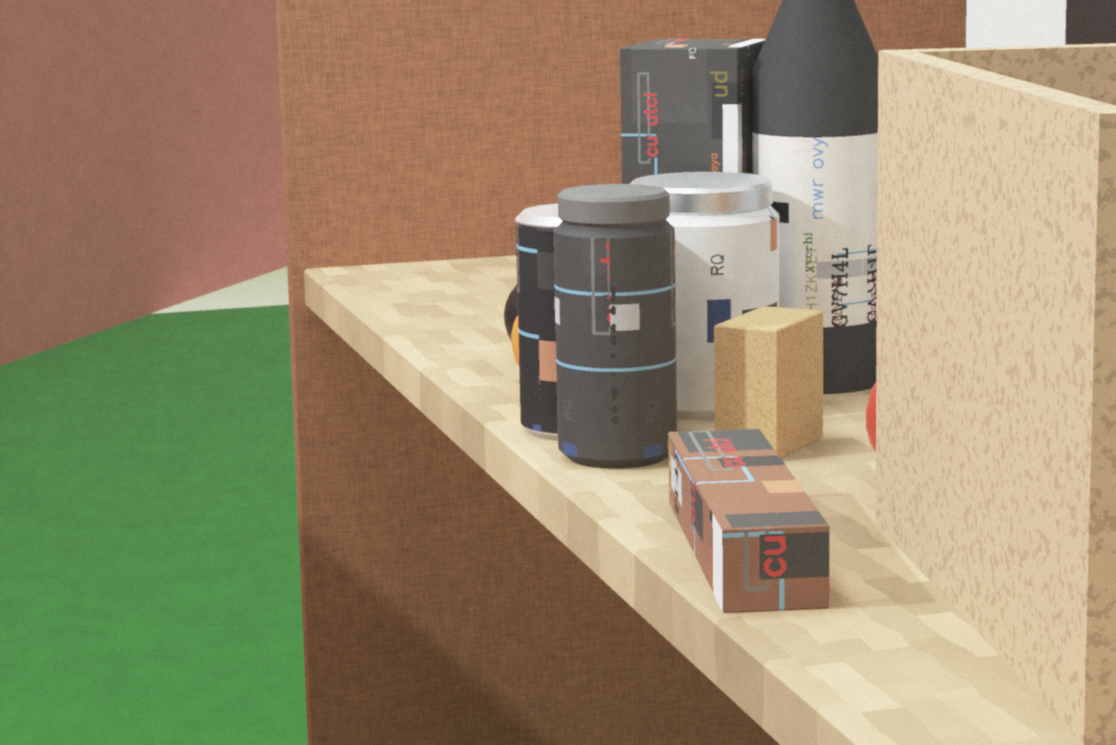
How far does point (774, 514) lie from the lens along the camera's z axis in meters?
1.02

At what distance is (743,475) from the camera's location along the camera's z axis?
1.08m

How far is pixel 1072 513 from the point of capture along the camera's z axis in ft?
2.77

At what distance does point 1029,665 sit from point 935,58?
0.913ft

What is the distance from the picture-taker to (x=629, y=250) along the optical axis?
4.008ft

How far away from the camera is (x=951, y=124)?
97.8 cm

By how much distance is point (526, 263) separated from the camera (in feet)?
4.27

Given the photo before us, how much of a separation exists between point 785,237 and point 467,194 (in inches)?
22.43

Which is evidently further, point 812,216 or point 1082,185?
point 812,216

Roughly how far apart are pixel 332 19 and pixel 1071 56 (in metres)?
0.89

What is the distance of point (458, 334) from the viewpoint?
1.62 meters

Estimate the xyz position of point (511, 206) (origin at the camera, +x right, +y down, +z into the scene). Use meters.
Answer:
(-0.037, -0.133, 1.944)

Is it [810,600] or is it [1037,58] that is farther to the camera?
[1037,58]

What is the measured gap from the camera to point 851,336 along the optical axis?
1.41m

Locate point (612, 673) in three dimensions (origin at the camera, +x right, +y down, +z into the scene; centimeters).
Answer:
(4.6, 25.3, 204.5)

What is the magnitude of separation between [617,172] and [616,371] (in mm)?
747

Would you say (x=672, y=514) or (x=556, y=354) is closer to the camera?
(x=672, y=514)

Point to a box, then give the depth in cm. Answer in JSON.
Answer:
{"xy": [748, 522], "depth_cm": 100.5}
